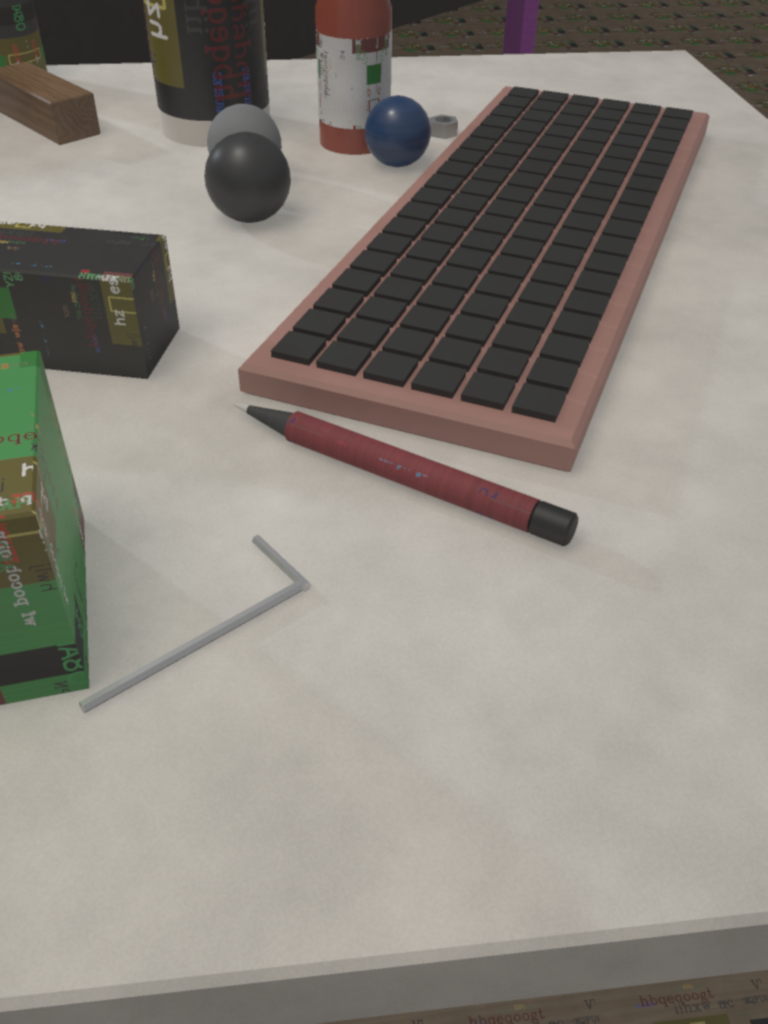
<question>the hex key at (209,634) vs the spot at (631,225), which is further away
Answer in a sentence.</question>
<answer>Of the hex key at (209,634) and the spot at (631,225), the more distant from the viewpoint is the spot at (631,225).</answer>
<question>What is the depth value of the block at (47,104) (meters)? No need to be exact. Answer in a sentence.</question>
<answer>From the viewpoint of this photo, the block at (47,104) is 0.55m away.</answer>
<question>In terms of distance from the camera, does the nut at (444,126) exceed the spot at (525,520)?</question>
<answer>yes</answer>
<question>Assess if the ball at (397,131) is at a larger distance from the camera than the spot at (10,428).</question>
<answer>yes</answer>
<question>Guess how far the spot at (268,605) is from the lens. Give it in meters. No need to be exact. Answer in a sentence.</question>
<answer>From the viewpoint of this photo, the spot at (268,605) is 0.28m away.</answer>
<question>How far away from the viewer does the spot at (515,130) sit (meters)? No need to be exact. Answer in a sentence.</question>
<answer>Along the camera's viewing axis, the spot at (515,130) is 0.54m out.</answer>
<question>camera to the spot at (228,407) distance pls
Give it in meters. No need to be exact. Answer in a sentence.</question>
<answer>From where the picture was taken, the spot at (228,407) is about 0.36m away.</answer>
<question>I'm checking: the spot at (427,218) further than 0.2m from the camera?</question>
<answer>yes</answer>
